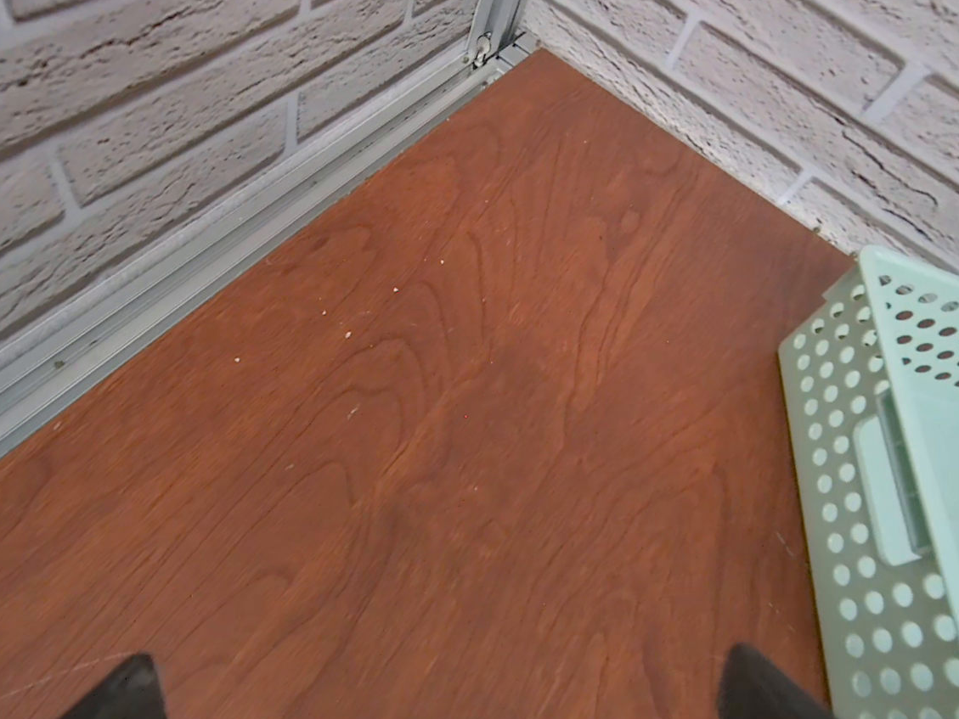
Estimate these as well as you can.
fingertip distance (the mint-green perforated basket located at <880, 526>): 25.3 cm.
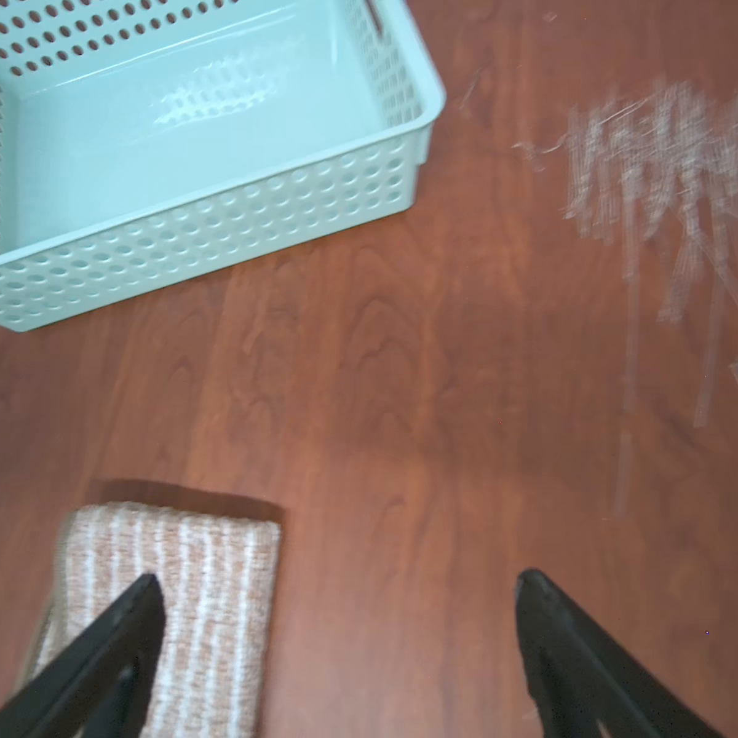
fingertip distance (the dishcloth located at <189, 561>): 18.2 cm.
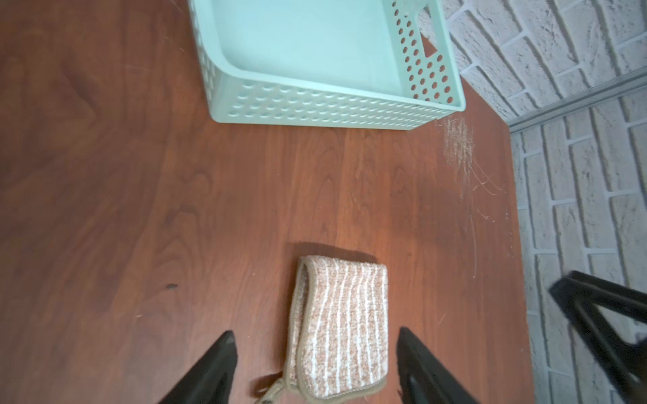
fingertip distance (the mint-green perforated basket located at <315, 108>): 17.9 cm.
